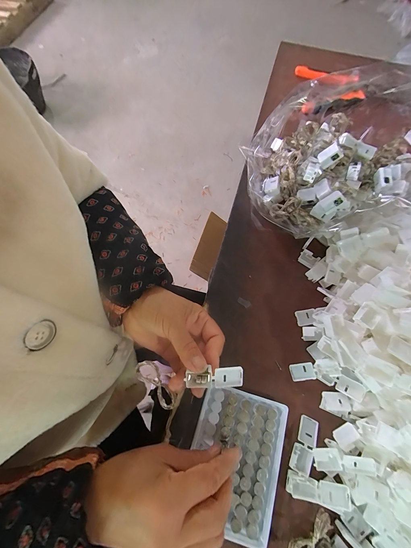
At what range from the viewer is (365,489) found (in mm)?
234

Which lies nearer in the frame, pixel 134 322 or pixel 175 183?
pixel 134 322

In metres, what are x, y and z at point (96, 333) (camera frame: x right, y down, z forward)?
(-0.107, 0.059, 0.234)

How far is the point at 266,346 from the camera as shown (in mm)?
308

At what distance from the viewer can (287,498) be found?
0.252 metres

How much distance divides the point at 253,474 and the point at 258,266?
244 mm

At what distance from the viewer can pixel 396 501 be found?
22.2 centimetres

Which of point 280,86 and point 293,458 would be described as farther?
point 280,86

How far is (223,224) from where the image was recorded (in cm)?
91.9

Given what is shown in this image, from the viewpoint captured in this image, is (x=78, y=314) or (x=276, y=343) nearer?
(x=78, y=314)

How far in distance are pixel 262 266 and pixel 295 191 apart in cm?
11.7

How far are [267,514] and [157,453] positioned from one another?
5.28 inches

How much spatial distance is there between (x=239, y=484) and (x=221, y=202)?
3.800 feet

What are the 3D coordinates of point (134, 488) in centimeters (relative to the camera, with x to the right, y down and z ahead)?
(-5.6, 16.9, 18.6)

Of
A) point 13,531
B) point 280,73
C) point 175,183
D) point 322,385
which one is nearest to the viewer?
point 13,531

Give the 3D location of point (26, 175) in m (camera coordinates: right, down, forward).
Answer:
(-0.135, -0.074, 0.178)

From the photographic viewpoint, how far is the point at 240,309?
326mm

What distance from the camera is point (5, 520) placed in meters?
0.180

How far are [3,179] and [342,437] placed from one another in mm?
388

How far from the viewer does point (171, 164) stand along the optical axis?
4.568 feet

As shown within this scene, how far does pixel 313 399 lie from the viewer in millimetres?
286

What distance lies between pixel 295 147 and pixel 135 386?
487 mm

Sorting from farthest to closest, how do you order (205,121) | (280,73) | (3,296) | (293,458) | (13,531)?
(205,121), (280,73), (293,458), (13,531), (3,296)
